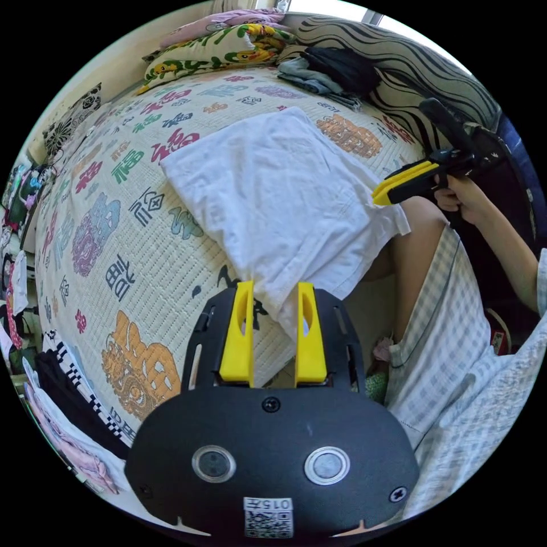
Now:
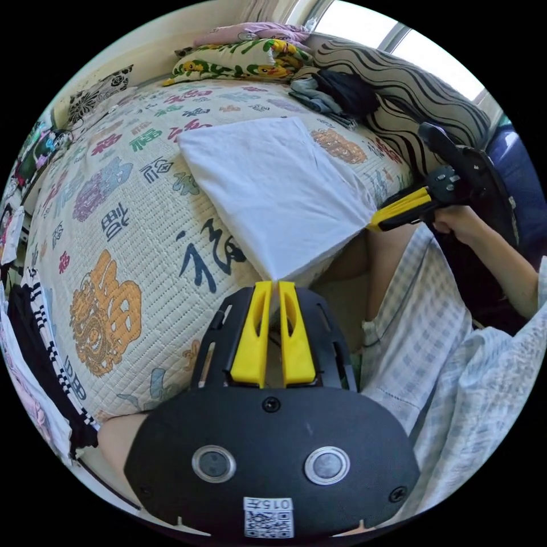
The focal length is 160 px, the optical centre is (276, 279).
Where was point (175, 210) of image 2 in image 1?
[181, 260]
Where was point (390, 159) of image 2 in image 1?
[402, 140]
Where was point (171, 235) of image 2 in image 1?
[185, 292]
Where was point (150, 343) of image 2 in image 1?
hidden
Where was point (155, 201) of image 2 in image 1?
[156, 250]
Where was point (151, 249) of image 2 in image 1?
[168, 309]
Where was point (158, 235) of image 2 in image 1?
[171, 293]
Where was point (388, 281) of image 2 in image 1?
[415, 302]
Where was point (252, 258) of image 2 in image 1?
[279, 314]
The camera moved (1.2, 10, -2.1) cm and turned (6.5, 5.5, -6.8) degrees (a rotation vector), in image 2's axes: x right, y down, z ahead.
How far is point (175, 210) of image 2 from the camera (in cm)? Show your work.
Match in image 1: (181, 260)
Lens distortion: too large to triangulate
Depth by eye ≈ 23.8 cm
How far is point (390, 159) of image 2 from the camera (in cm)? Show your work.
Match in image 1: (402, 140)
Lens distortion: too large to triangulate
Depth by eye ≈ 50.2 cm
